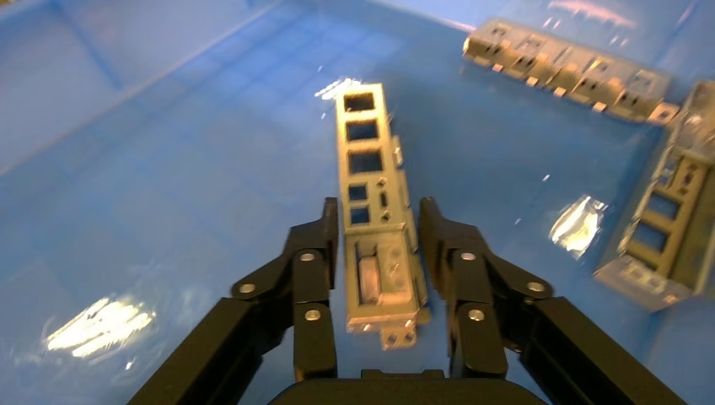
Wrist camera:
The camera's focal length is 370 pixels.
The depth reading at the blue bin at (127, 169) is 214mm.
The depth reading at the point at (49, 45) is 211mm.
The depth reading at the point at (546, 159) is 202mm.
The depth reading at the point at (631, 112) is 206mm.
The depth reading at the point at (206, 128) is 228mm.
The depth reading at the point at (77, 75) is 227mm.
